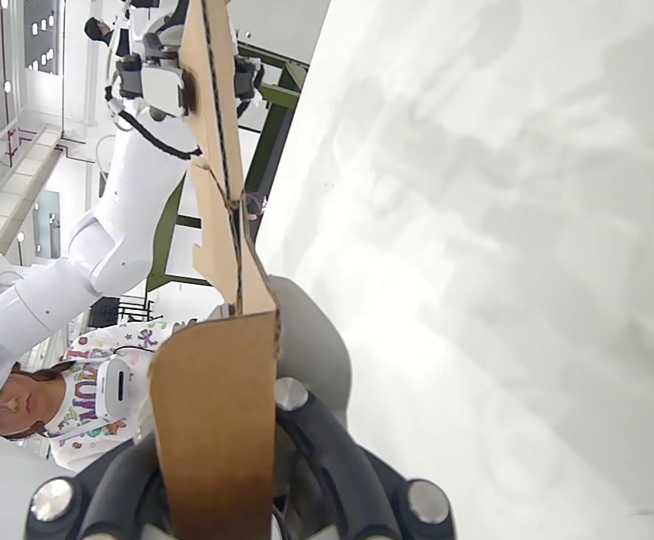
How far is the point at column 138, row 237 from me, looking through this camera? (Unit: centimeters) 45.4
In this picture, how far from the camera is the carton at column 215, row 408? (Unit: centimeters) 6.9
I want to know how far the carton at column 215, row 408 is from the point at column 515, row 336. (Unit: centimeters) 24.4
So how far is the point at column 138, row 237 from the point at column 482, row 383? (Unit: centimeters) 41.0
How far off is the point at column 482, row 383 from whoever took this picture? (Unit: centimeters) 28.2
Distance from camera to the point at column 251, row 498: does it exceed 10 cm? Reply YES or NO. NO
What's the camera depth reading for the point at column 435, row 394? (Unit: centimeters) 31.9
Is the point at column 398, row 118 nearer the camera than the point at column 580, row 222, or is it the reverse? point at column 580, row 222
